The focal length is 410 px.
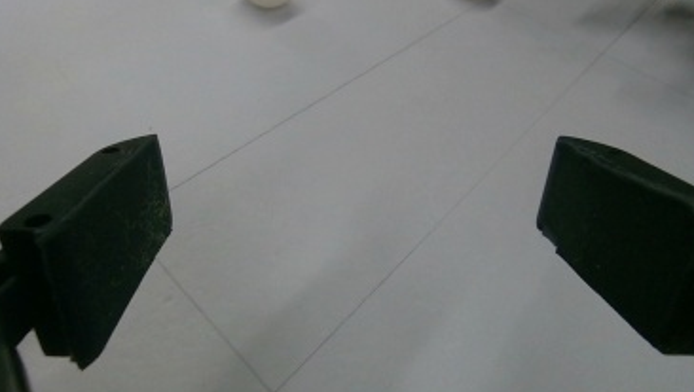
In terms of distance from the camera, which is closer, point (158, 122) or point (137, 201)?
point (137, 201)

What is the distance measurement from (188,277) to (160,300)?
0.012 m

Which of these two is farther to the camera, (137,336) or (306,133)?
(306,133)

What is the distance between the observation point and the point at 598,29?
0.317m

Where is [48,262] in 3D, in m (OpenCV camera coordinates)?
(-0.044, 0.010, 0.058)

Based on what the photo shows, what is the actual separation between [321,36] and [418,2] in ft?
0.304

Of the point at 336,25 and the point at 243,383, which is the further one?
the point at 336,25

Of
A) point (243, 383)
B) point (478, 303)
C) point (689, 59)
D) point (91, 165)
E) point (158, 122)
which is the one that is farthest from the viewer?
point (689, 59)

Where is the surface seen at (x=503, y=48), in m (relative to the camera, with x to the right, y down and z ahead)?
(0.106, -0.101, 0.282)

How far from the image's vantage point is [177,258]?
15.5cm

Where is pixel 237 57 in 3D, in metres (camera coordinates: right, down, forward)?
(-0.064, -0.081, 0.236)

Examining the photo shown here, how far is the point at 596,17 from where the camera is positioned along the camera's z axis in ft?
1.078

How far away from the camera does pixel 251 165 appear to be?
0.616 ft

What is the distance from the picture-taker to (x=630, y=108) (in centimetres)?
25.8

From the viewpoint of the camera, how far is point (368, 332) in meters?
0.149

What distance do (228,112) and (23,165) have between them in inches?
3.63

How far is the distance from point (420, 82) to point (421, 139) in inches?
1.91

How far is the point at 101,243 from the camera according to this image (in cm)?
6.8

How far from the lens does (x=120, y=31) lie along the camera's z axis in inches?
9.30

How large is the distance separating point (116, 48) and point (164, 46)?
0.084ft

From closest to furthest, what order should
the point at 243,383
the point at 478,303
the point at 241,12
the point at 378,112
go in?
the point at 243,383 → the point at 478,303 → the point at 378,112 → the point at 241,12

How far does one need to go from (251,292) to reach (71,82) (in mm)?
153

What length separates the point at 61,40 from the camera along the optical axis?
22.4 cm
